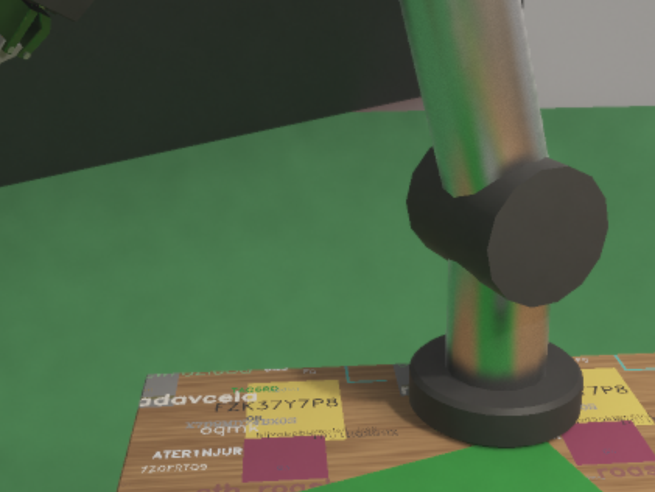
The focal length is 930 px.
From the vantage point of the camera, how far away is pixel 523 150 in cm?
66.0

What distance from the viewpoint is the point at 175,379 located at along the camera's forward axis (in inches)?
32.72

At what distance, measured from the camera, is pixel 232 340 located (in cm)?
250.2

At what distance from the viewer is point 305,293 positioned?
2.78 m

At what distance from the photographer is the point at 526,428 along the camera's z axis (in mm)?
713

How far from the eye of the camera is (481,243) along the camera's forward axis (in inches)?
25.95

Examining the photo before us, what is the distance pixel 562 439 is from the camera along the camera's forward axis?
2.403 ft
